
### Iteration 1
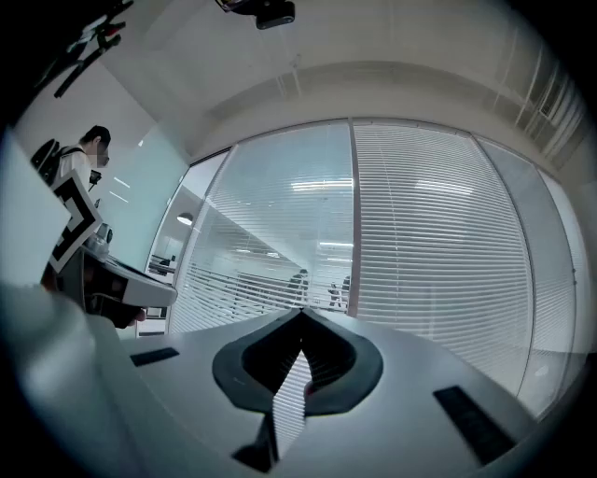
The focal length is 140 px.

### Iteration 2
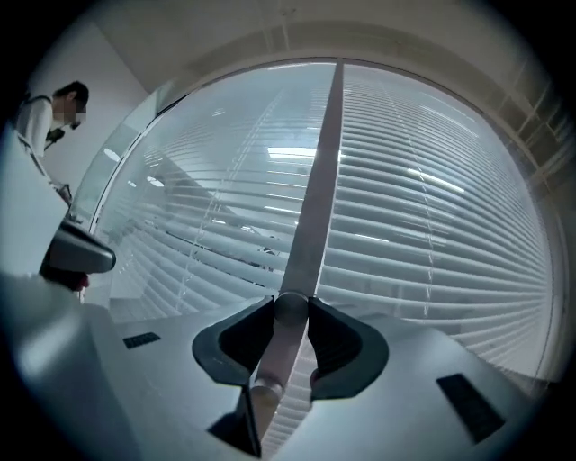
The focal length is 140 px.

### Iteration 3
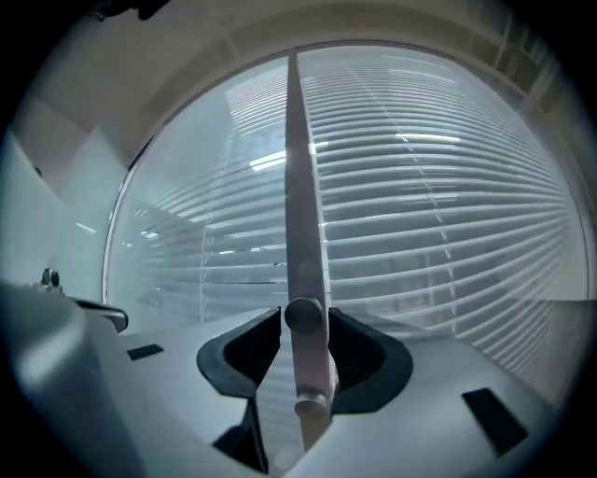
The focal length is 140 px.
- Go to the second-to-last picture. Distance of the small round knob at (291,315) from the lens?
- 0.11 meters
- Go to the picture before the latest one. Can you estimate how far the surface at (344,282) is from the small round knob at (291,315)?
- 0.06 meters
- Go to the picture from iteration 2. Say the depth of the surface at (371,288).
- 0.12 meters
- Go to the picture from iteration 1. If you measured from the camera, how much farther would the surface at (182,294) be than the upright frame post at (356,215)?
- 0.15 meters
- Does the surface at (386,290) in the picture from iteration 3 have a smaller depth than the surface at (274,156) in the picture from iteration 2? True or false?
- true
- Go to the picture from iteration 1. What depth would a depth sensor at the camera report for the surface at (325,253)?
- 0.55 meters
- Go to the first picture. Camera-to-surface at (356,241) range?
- 0.51 meters
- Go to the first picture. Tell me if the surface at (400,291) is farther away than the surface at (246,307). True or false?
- false
